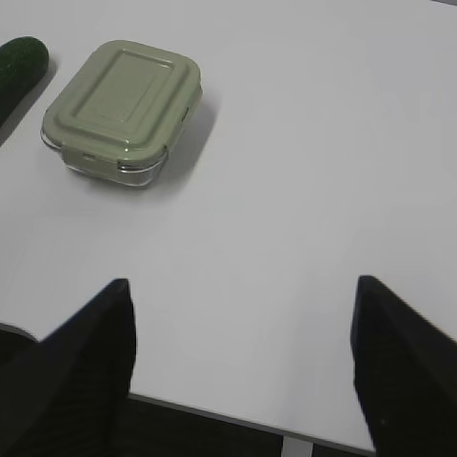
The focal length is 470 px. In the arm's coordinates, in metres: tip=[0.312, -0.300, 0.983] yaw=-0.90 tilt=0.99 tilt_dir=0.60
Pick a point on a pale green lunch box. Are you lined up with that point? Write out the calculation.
Pale green lunch box: pixel (114, 124)
Going straight down, the gripper lands at: (202, 429)
Gap right in the picture ~ -0.079 m
Gap up in the picture ~ 0.220 m
Picture right, in the arm's axes = (cos(yaw), sin(yaw)) = (cos(-0.90), sin(-0.90)) = (0.622, -0.783)
Picture up, in the arm's axes = (-sin(yaw), cos(yaw)) = (0.783, 0.622)
Move = gap right * picture right + gap up * picture up = -0.079 * (0.622, -0.783) + 0.220 * (0.783, 0.622) = (0.123, 0.199) m
New position = tip + move = (0.312, -0.300) + (0.123, 0.199) = (0.435, -0.101) m
Length of the move = sqrt(0.123**2 + 0.199**2) = 0.234 m
Lined up (within 0.02 m)? 0.234 >= 0.02, so no
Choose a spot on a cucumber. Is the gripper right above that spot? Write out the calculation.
Cucumber: pixel (10, 71)
Going straight down, the gripper lands at: (202, 429)
Gap right in the picture ~ -0.186 m
Gap up in the picture ~ 0.302 m
Picture right, in the arm's axes = (cos(yaw), sin(yaw)) = (cos(-0.90), sin(-0.90)) = (0.622, -0.783)
Picture up, in the arm's axes = (-sin(yaw), cos(yaw)) = (0.783, 0.622)
Move = gap right * picture right + gap up * picture up = -0.186 * (0.622, -0.783) + 0.302 * (0.783, 0.622) = (0.121, 0.333) m
New position = tip + move = (0.312, -0.300) + (0.121, 0.333) = (0.433, 0.033) m
Length of the move = sqrt(0.121**2 + 0.333**2) = 0.354 m
Lined up (within 0.02 m)? 0.354 >= 0.02, so no
